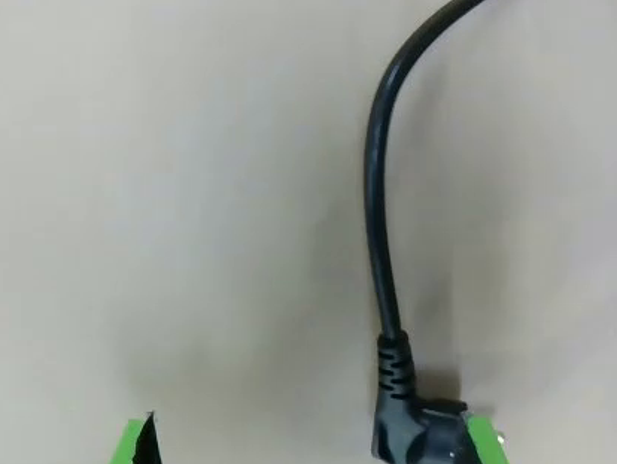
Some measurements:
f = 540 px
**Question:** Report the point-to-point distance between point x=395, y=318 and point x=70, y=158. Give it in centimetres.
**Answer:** 14

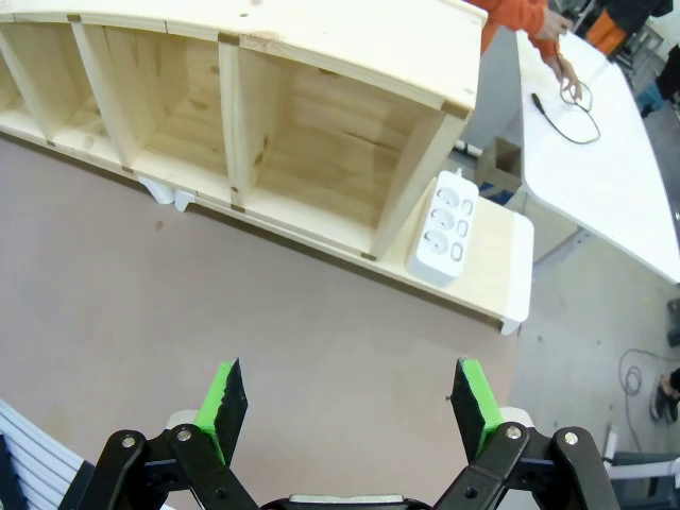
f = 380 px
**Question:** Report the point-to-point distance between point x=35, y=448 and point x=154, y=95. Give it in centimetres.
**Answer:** 64

